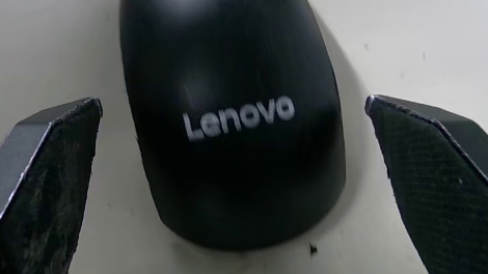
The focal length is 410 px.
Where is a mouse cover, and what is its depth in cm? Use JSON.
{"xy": [226, 97], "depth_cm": 10.3}
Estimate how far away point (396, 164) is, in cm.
9.0
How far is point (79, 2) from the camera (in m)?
0.18
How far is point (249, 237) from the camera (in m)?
0.10
